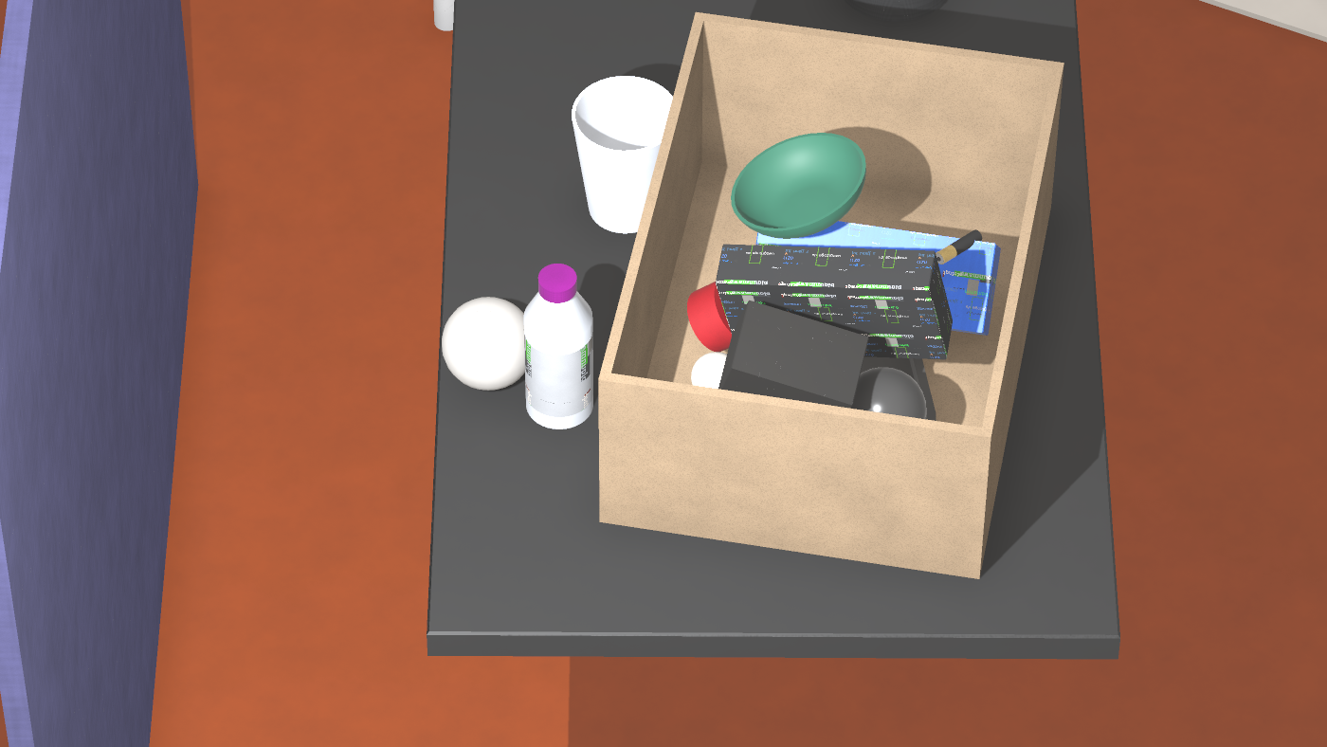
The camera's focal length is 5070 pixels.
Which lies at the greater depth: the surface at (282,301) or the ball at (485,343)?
The surface at (282,301).

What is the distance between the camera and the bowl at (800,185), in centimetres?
~405 cm.

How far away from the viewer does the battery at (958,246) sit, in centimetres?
~400 cm.

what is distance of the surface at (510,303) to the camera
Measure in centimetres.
~402 cm.

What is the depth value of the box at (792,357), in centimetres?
~388 cm.

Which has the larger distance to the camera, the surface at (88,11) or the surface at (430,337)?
The surface at (430,337).

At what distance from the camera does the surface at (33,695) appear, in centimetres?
~398 cm.

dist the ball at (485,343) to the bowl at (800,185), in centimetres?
~28 cm.

